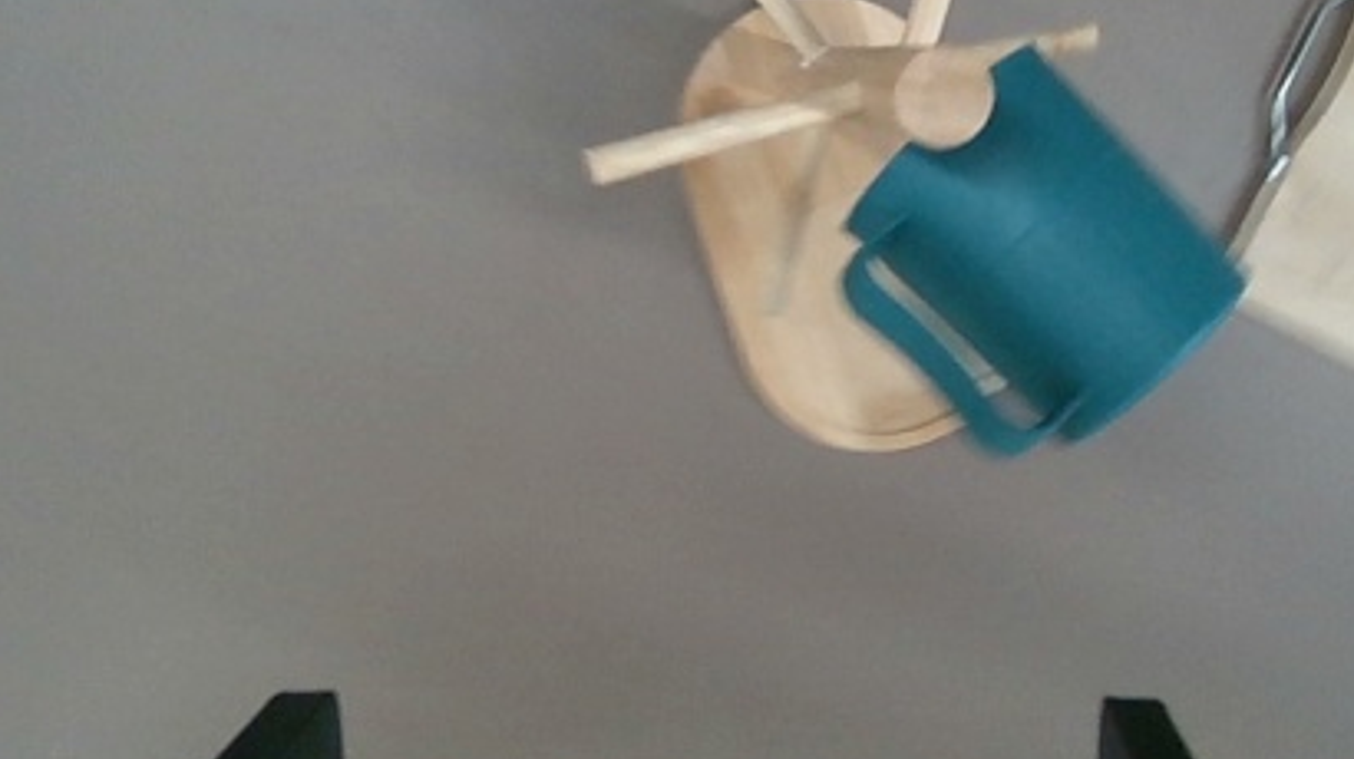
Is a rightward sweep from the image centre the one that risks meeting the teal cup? yes
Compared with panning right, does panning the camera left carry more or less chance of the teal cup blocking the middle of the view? less
